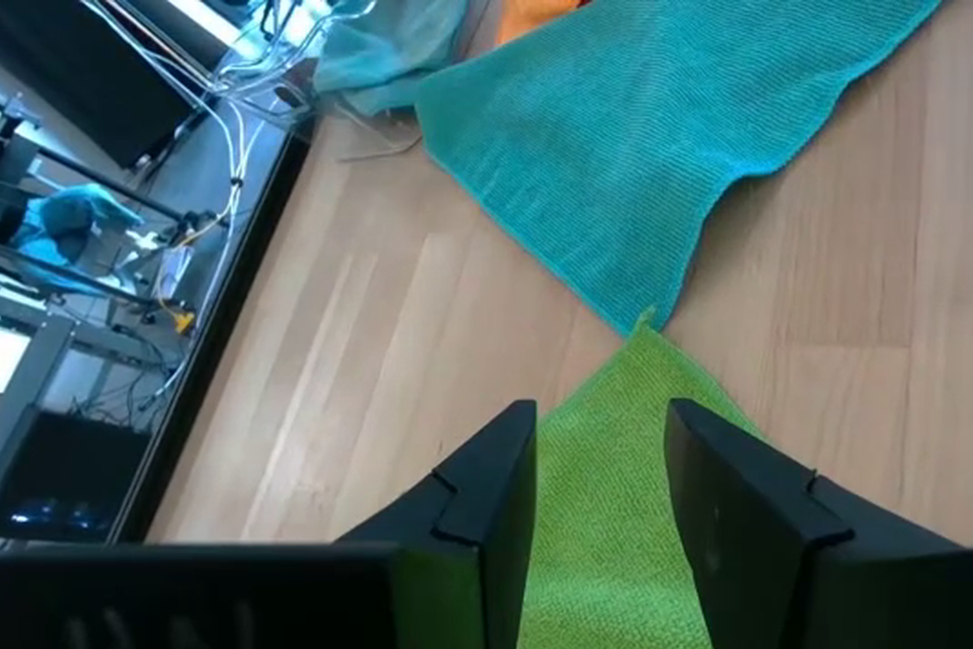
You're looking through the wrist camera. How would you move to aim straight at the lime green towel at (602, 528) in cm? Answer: Right by 1.3 cm; down by 9.7 cm.
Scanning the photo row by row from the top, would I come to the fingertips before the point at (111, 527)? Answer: Yes.
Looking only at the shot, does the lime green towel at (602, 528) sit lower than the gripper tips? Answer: Yes.
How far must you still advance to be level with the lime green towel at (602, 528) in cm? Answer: 9.6 cm.
